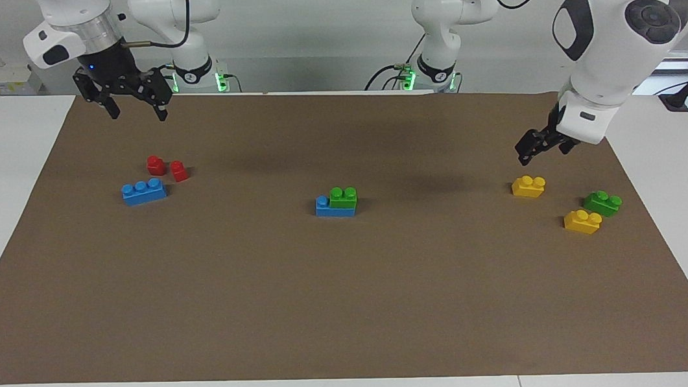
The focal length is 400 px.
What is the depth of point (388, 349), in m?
0.819
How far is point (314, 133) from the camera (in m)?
1.153
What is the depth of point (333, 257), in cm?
93.4
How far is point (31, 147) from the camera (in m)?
1.103
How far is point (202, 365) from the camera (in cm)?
79.4
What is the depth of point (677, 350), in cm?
82.9
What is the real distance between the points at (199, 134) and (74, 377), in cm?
63.9
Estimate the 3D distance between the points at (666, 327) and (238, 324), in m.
0.921
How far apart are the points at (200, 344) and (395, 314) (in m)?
0.414
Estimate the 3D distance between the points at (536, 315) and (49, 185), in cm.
120.9
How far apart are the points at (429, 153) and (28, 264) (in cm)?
102.5
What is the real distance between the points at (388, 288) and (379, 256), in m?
0.078
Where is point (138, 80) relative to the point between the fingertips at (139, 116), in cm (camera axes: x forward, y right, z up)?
-8.4, 3.6, 4.6
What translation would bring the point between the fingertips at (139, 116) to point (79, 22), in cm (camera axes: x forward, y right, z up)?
-19.8, 0.9, 9.8
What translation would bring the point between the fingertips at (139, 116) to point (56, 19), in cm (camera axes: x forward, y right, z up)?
-20.6, -1.6, 9.9
